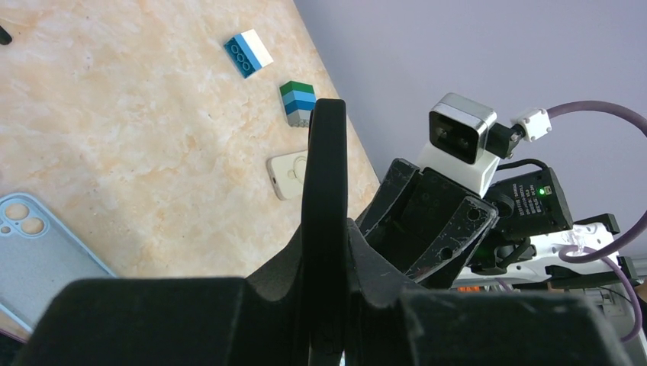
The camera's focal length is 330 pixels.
When the point at (543, 329) and the point at (331, 127) are compared by camera distance, the farther is the point at (331, 127).
When the point at (362, 238) and the point at (357, 283) are compared by camera distance, the farther is the point at (362, 238).
When the point at (281, 27) and the point at (455, 244) are compared by camera distance, the farther is the point at (281, 27).
The range from the camera to the point at (198, 92) is 19.3 inches.
